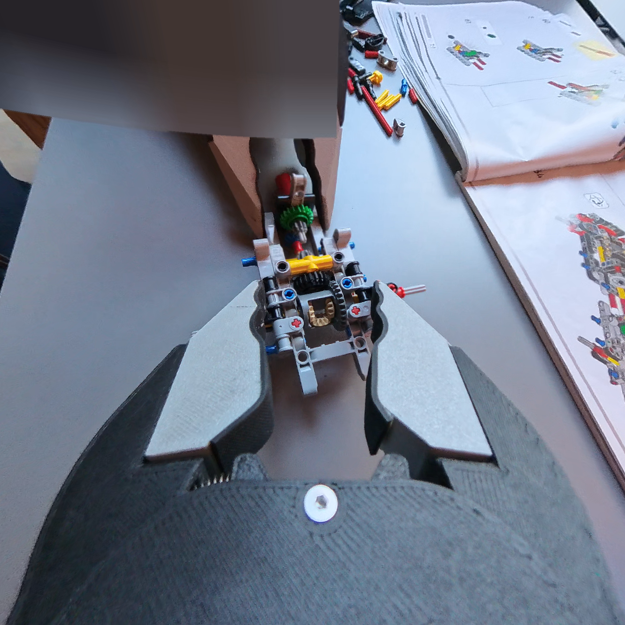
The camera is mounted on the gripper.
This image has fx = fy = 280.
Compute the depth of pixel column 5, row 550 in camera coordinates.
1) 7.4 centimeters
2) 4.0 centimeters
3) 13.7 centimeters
3) 13.7 centimeters
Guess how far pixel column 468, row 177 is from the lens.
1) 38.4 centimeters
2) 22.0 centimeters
2) 22.0 centimeters
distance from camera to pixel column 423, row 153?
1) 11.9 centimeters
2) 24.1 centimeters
2) 24.1 centimeters
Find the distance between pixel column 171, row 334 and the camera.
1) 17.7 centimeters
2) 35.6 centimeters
1) 17.7 centimeters
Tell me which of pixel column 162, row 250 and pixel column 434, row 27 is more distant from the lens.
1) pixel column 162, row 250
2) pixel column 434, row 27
2) pixel column 434, row 27
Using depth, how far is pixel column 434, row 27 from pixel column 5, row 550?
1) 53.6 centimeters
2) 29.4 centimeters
1) 53.6 centimeters
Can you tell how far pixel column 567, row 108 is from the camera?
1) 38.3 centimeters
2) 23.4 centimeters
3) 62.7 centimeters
2) 23.4 centimeters
